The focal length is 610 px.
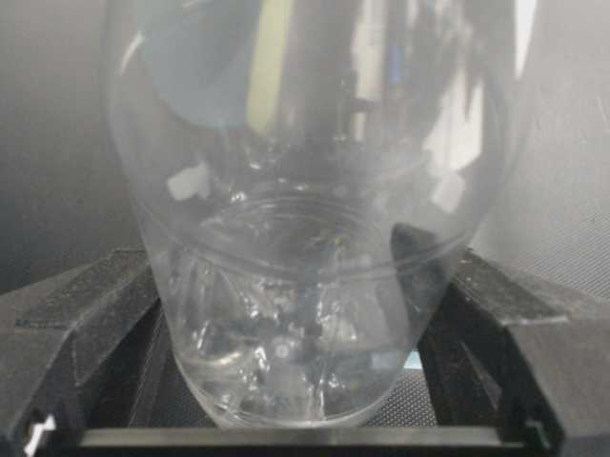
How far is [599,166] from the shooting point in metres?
0.200

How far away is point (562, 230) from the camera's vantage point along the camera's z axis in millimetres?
194

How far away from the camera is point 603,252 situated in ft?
0.602

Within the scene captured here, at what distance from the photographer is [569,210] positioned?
19.7 centimetres
